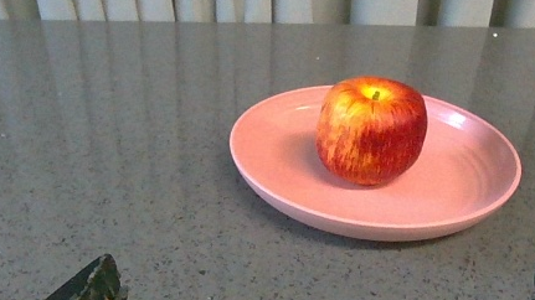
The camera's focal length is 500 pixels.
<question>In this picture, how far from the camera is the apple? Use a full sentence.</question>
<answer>The distance from the camera to the apple comes out to 0.294 metres.</answer>
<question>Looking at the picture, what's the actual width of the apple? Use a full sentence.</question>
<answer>A grasp on the apple requires a jaw opening of about 0.066 metres.</answer>
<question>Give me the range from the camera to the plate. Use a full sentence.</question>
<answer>Looking through the camera, the plate is about 0.344 metres away.</answer>
